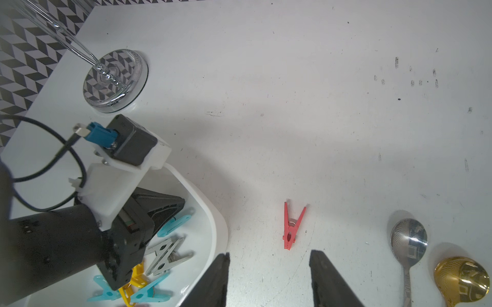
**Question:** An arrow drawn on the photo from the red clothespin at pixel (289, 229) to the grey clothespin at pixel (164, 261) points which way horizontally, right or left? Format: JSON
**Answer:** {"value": "left"}

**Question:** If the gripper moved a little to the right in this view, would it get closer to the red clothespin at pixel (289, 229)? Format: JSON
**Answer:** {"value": "yes"}

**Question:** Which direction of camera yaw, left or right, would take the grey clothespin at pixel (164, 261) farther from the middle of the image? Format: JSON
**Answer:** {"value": "right"}

